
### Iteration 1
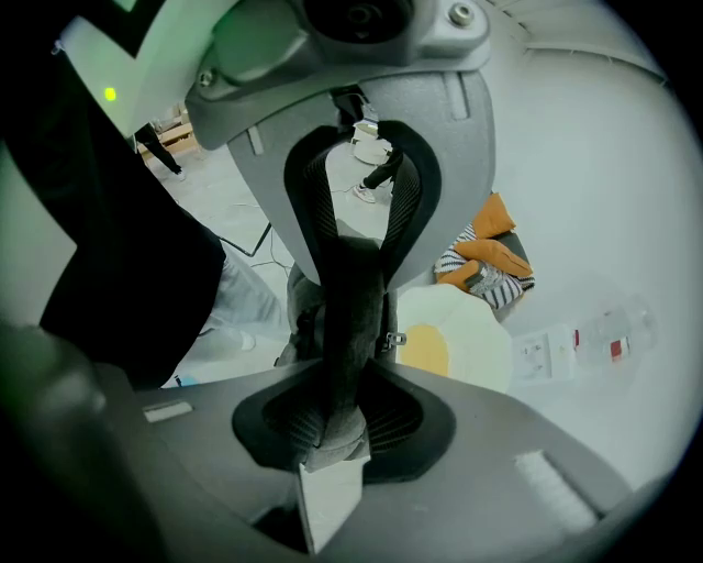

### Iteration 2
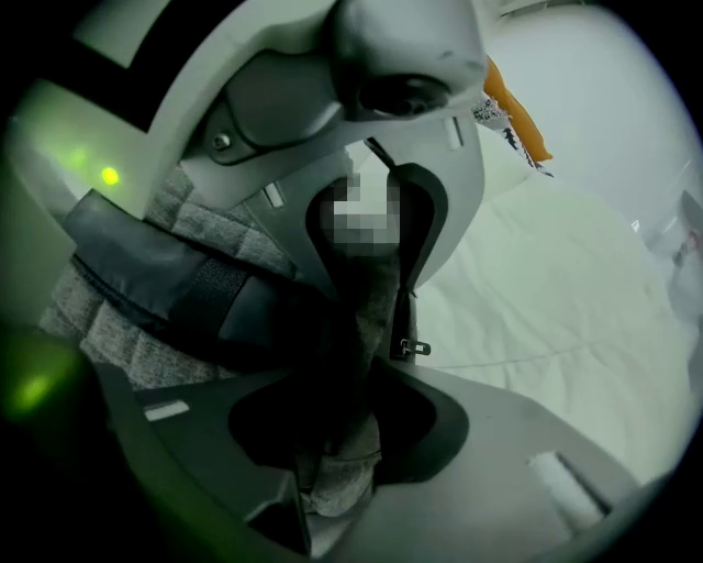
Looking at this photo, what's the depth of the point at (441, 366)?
about 0.13 m
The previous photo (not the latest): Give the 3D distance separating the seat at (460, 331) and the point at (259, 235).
about 1.58 m
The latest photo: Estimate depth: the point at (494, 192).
about 0.16 m
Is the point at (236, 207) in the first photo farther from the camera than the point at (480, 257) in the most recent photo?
yep
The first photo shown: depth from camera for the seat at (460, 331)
about 0.94 m
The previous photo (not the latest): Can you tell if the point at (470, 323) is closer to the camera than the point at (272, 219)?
nope
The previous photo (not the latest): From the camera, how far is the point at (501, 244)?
about 0.81 m
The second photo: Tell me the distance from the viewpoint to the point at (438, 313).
about 0.16 m
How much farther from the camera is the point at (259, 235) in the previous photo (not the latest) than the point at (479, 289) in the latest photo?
1.03 m
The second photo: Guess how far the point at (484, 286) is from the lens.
about 0.14 m
